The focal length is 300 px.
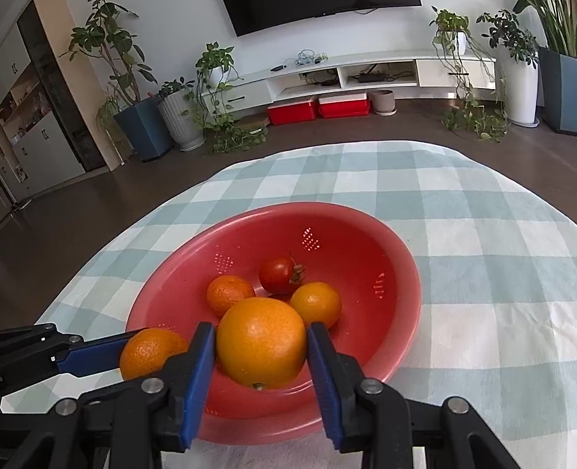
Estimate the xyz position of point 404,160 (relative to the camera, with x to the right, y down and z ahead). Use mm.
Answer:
(160, -102, 382)

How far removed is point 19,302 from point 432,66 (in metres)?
3.011

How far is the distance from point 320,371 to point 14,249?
3.506 m

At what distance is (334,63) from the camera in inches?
66.45

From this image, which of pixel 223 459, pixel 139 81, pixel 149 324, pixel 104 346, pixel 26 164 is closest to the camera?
pixel 104 346

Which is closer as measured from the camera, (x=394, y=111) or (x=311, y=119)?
(x=394, y=111)

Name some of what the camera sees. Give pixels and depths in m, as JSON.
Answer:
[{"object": "low white shelf", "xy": [357, 72], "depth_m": 1.809}, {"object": "dark wood floor", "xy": [74, 199], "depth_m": 2.455}]

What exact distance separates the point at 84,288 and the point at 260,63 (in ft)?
7.077

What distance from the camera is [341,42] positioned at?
1.768m

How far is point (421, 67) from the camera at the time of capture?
1.450m

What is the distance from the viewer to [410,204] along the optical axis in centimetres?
30.5

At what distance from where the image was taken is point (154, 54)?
2015 mm

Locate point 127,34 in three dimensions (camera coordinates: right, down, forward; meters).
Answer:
(-1.285, -1.723, 1.817)

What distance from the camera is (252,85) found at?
6.074ft

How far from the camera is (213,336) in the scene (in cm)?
11.0

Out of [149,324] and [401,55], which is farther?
[401,55]

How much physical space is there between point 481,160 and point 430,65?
0.670 m

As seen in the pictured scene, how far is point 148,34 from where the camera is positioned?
189.7cm
